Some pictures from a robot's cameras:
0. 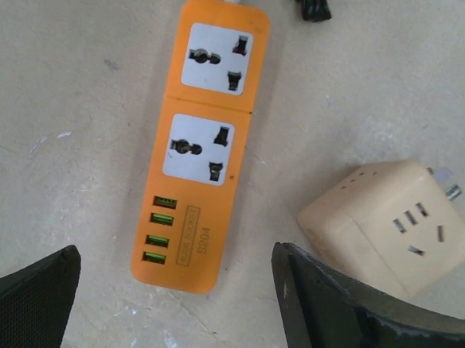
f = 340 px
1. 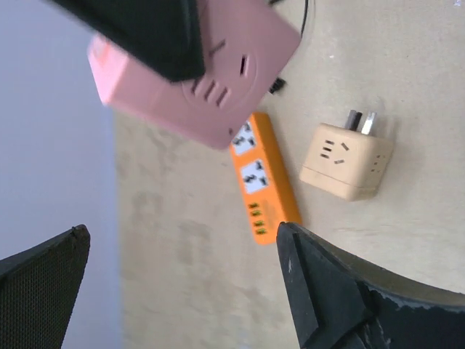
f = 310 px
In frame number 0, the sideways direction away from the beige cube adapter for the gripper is left.
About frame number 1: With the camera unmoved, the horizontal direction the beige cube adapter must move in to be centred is left.
